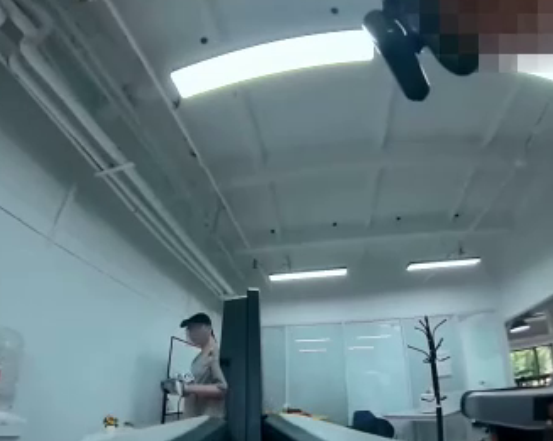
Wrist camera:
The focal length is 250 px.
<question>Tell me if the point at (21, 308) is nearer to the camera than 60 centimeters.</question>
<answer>no</answer>
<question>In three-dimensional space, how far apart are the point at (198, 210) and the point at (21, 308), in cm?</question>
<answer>228.6</answer>
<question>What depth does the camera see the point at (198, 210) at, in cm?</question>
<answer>324.0</answer>
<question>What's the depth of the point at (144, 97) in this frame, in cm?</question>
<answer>234.3</answer>
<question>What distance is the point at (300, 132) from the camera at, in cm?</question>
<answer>307.8</answer>
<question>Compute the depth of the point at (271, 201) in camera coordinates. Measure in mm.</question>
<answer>3927</answer>
